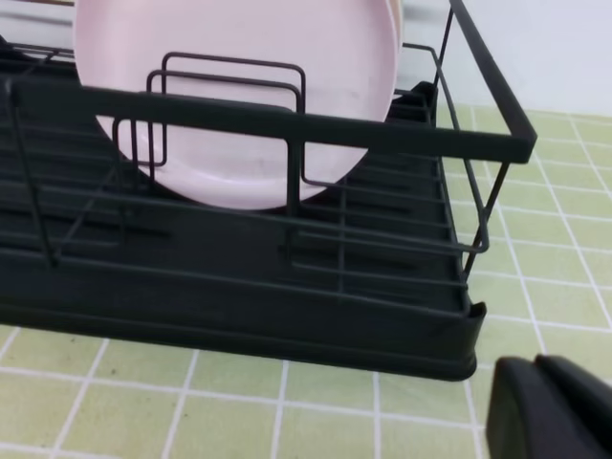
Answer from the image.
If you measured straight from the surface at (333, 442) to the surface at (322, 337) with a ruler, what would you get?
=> That's roughly 56 millimetres.
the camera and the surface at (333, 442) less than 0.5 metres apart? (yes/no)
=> yes
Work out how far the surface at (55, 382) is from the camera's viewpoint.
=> It's roughly 288 millimetres from the lens.
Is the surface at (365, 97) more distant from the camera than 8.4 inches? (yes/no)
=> yes
